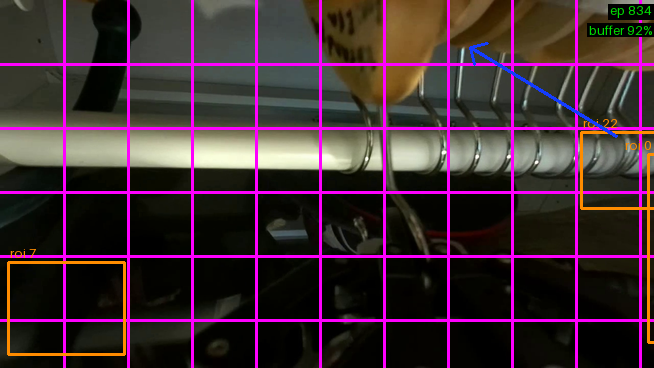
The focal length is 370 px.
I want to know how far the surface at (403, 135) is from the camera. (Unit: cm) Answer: 19.8 cm
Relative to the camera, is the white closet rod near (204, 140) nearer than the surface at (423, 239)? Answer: Nope
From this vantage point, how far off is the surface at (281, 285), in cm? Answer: 10.5 cm
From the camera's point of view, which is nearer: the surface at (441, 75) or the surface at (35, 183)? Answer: The surface at (35, 183)
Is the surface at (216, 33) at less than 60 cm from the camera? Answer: Yep
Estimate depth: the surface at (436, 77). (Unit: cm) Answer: 46.9 cm
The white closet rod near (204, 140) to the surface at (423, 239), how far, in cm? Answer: 11.5 cm
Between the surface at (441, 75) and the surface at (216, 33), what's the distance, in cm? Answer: 27.0 cm
